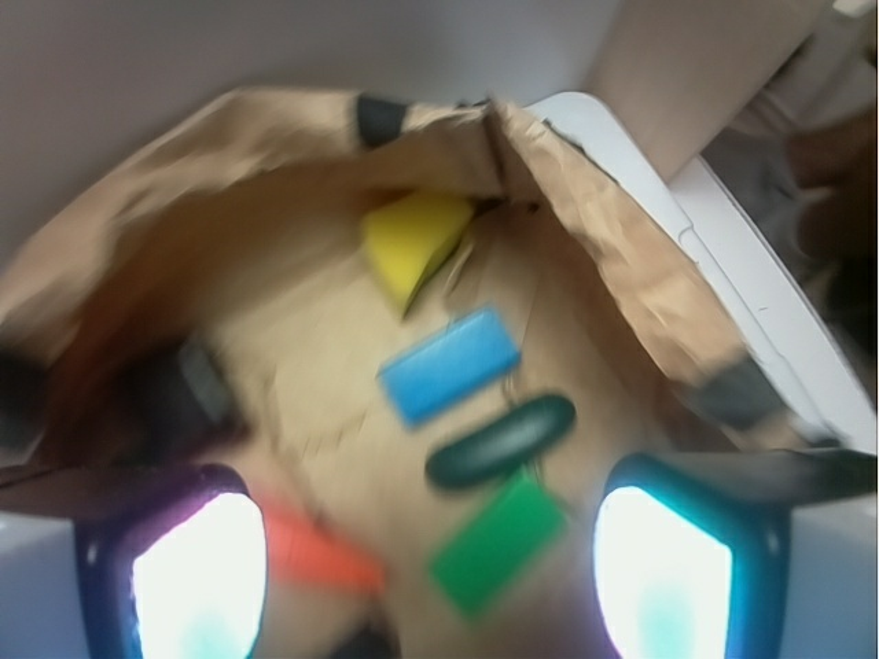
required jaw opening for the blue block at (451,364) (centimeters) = 3.0
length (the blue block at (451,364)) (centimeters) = 5.9
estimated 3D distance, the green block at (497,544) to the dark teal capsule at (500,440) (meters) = 0.041
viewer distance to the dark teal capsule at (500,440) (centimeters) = 18.4
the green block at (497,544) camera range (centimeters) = 17.8
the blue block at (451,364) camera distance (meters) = 0.196
